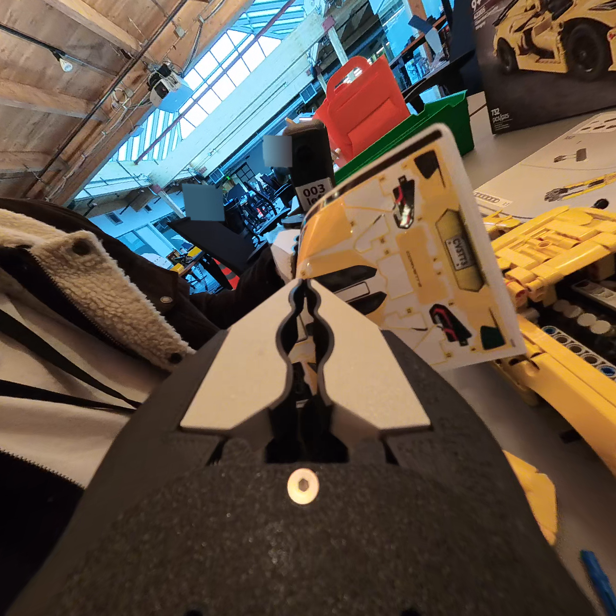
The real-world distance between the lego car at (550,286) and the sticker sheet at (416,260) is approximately 0.097m.
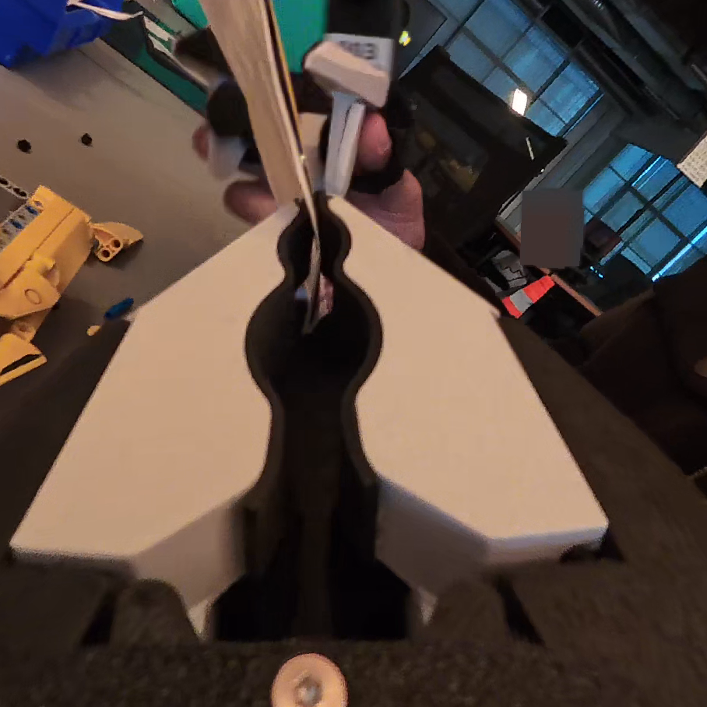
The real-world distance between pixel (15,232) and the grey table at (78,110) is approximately 0.296m.
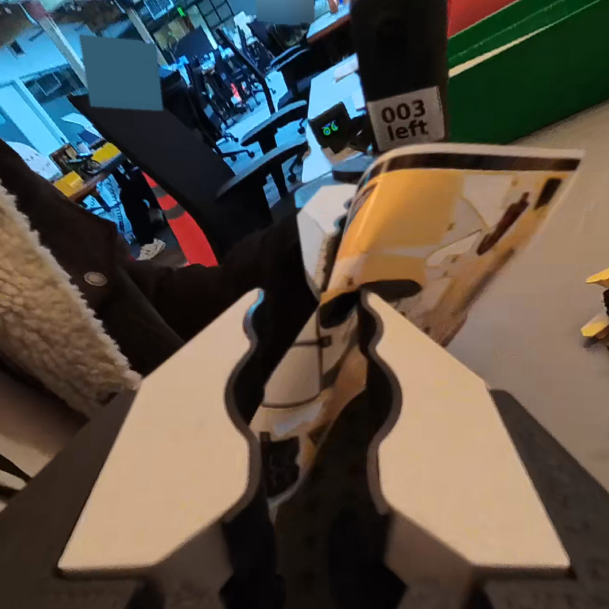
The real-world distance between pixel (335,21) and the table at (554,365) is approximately 2.856m.
